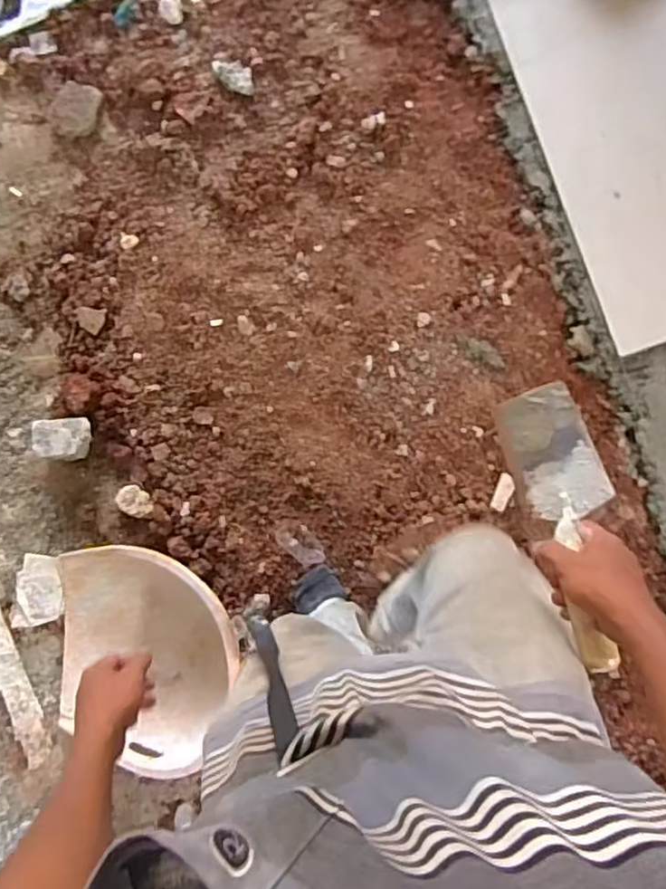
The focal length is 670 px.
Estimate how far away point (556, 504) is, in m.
0.658
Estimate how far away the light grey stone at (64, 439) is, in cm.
138.3
